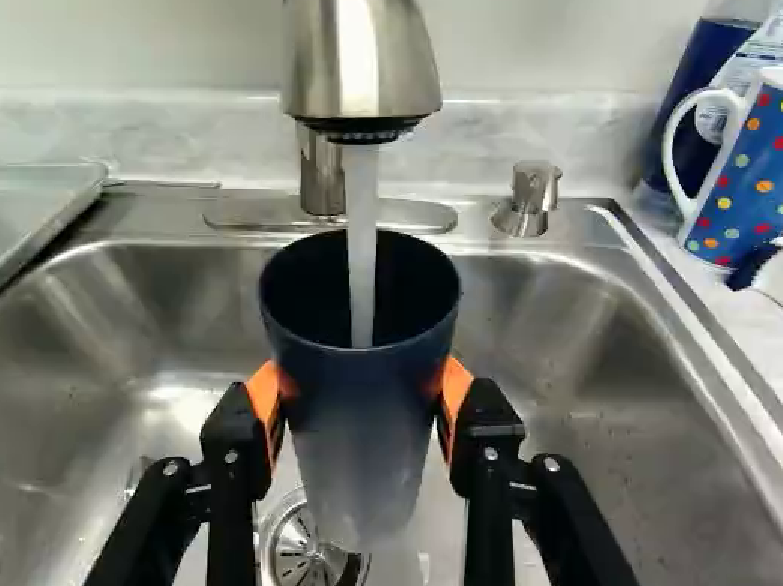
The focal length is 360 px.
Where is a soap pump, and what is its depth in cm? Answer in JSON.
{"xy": [525, 201], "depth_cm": 33.5}
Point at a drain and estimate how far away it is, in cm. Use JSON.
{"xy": [309, 556], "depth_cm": 35.2}
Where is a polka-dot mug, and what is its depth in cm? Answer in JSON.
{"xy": [762, 168], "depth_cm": 25.7}
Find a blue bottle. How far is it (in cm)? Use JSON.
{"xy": [705, 71], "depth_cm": 28.0}
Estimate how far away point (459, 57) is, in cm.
36.2
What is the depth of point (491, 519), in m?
0.102
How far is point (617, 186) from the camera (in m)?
0.405
